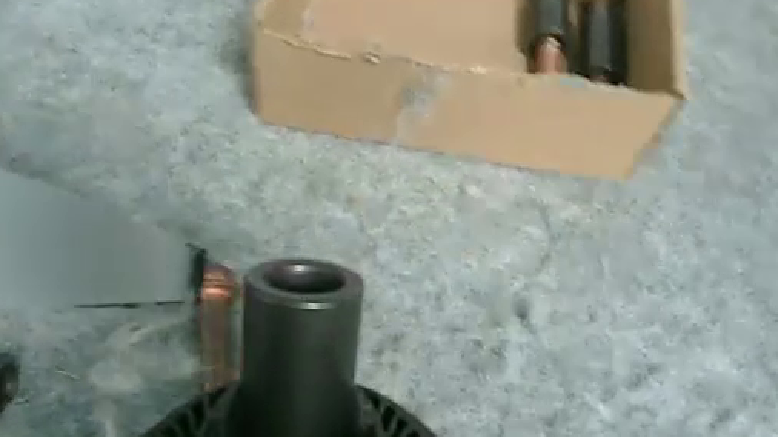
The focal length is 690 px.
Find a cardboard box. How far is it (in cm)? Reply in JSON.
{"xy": [386, 30], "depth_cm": 31.1}
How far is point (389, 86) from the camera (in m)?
0.248
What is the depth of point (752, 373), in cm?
23.7
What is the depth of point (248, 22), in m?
0.313
